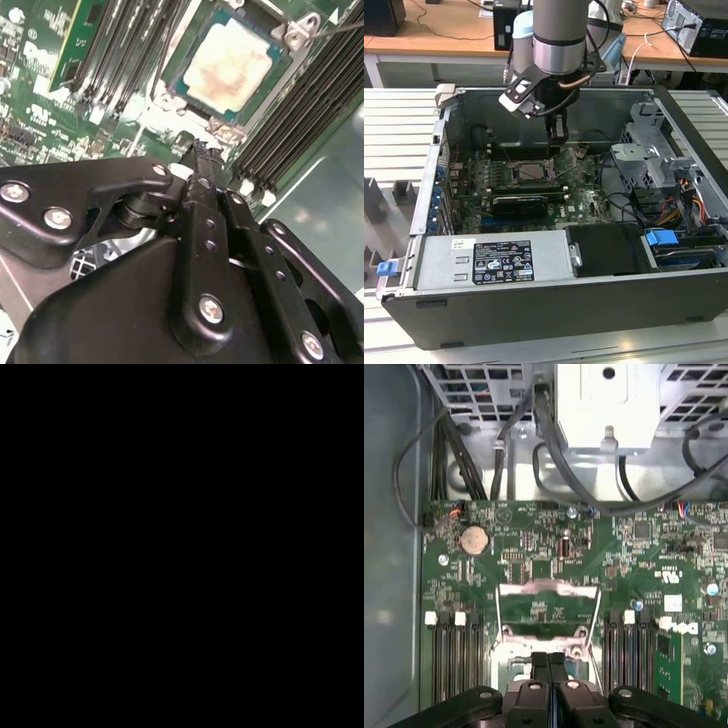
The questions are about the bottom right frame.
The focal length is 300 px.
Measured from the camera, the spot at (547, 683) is 4.7 inches away.
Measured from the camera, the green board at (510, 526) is 8.7 inches away.
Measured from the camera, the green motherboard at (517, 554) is 8.7 inches away.
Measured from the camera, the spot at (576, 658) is 8.3 inches away.
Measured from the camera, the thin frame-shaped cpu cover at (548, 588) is 8.6 inches away.
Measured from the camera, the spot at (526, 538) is 8.7 inches away.
